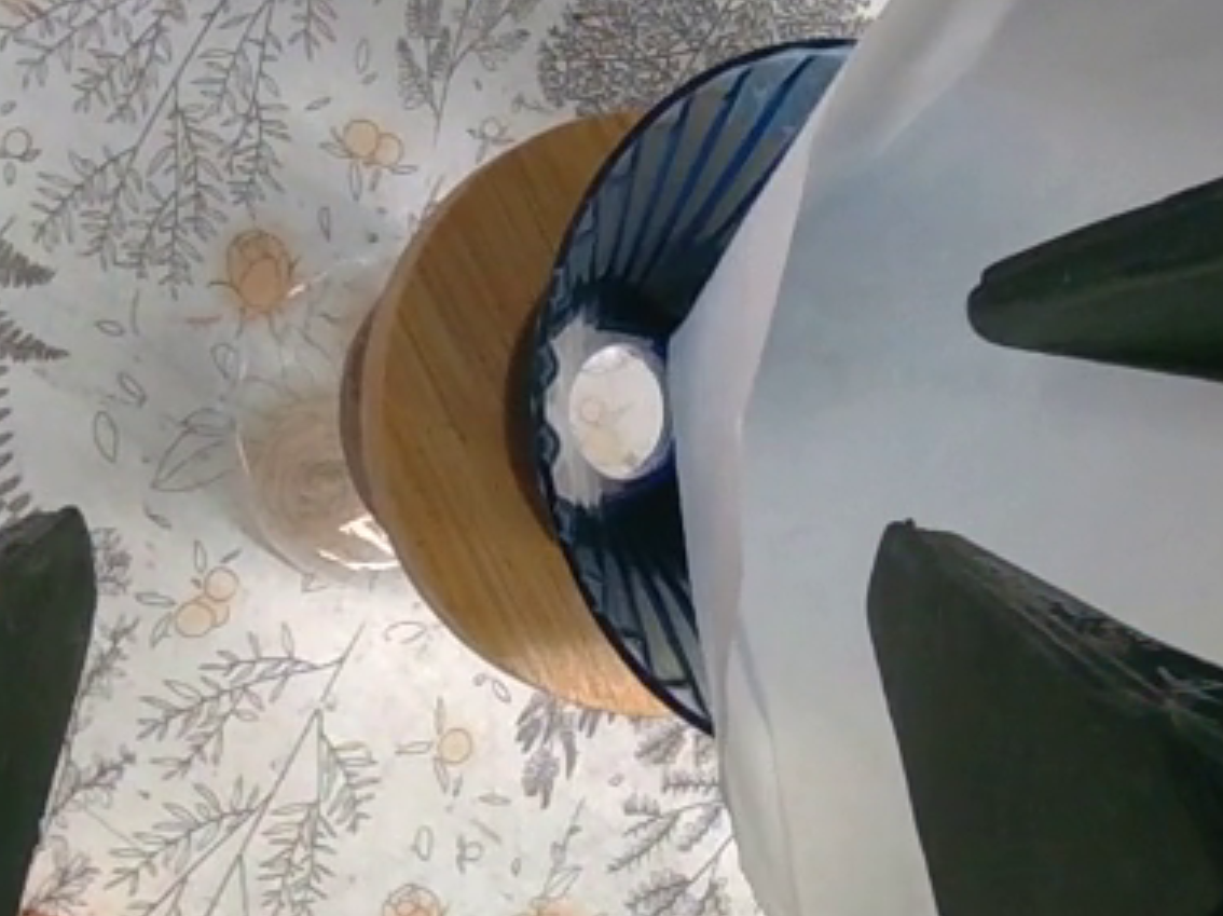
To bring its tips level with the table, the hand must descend 20.9cm.
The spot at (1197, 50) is 23.5cm above the table.
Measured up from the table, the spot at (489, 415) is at 14.6cm.
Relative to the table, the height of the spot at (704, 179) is 19.8cm.
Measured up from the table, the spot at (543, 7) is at 0.0cm.
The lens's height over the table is 34.9cm.
